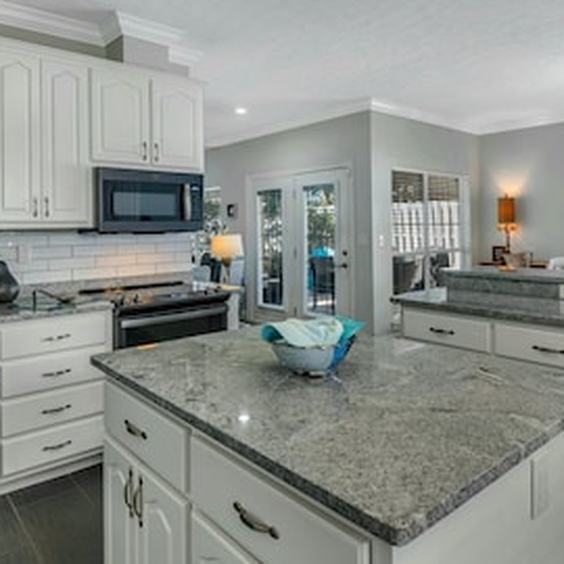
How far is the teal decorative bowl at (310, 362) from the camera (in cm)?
137.8
